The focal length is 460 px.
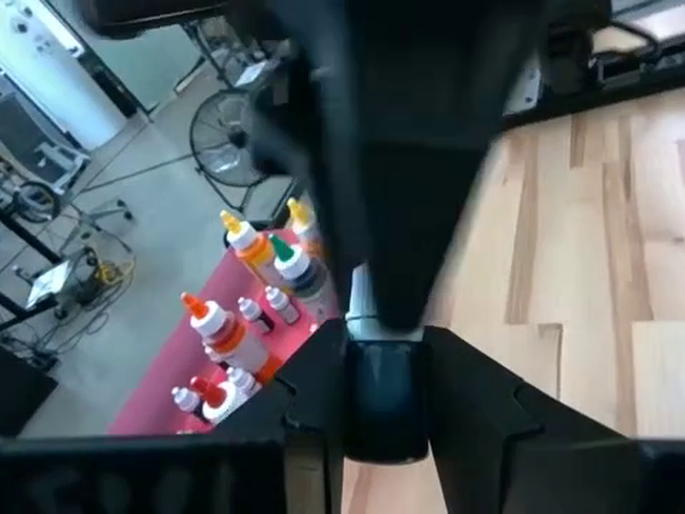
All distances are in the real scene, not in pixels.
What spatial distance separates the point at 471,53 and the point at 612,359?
0.289m

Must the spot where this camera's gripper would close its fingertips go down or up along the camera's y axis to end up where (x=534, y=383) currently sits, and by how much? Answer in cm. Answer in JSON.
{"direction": "down", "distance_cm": 6.8}

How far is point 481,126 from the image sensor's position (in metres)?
0.084

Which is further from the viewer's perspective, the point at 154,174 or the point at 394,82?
the point at 154,174

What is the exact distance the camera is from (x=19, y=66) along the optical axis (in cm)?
434.3

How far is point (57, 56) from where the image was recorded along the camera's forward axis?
14.944 feet

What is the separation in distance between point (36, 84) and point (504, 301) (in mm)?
5397

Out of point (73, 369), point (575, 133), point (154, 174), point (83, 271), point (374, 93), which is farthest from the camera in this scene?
point (154, 174)

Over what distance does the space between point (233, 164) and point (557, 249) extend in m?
2.573

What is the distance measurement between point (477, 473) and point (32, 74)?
219.37 inches

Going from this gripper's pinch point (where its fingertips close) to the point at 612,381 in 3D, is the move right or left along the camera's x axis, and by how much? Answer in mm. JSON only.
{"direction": "right", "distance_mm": 163}

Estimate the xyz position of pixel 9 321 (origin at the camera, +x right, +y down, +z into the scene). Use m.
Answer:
(-2.124, 0.414, 2.932)

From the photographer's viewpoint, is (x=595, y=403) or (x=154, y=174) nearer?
(x=595, y=403)

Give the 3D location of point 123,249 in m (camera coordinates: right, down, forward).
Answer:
(-1.548, -0.056, 3.269)

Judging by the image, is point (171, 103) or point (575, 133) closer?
point (575, 133)

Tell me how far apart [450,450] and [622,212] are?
1.220 feet

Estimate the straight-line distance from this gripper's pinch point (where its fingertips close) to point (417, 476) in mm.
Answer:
243

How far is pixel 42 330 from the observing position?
2.897m

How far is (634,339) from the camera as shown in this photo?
30.4 cm

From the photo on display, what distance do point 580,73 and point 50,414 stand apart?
263.9cm

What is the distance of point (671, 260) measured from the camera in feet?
1.084

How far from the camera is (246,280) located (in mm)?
546

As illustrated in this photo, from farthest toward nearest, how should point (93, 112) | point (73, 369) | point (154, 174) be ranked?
point (93, 112), point (154, 174), point (73, 369)

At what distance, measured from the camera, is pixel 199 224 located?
2.941 m

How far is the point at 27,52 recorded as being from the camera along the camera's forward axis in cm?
437.1

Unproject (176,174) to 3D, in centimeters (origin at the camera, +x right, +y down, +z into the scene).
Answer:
(-138.3, -68.3, 385.8)

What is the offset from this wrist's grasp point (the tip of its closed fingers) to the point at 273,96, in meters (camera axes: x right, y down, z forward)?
(-0.033, -0.071, 0.038)
